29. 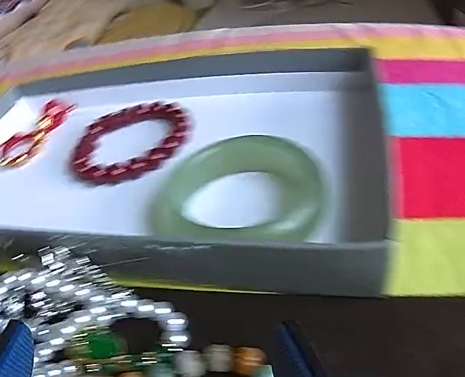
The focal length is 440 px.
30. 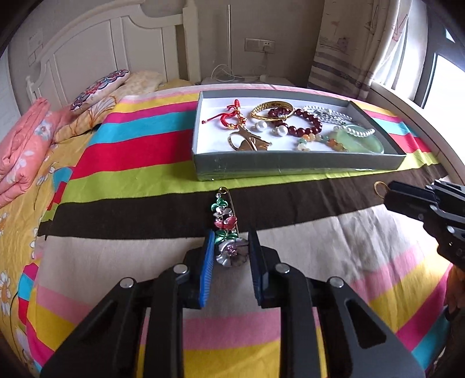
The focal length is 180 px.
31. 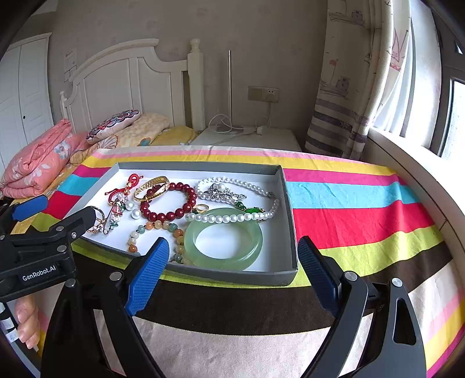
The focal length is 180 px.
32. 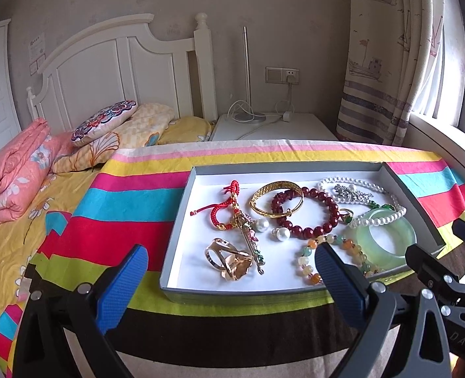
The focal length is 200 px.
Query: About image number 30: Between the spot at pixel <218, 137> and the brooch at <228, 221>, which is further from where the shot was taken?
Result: the spot at pixel <218, 137>
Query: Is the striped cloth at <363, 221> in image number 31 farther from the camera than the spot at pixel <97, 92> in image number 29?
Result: no
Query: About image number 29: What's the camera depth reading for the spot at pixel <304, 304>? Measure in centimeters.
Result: 16.5 centimeters
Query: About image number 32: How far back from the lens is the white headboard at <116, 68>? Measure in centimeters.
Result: 82.5 centimeters
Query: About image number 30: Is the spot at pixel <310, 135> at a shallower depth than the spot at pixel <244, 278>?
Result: no
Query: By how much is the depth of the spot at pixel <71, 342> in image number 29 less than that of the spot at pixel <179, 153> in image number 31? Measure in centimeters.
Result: 20.8 centimeters
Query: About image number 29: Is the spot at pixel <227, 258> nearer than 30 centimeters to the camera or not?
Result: yes
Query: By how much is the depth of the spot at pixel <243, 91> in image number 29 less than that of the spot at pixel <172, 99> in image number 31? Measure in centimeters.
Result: 63.7 centimeters
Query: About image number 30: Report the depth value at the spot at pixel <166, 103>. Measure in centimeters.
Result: 29.1 centimeters
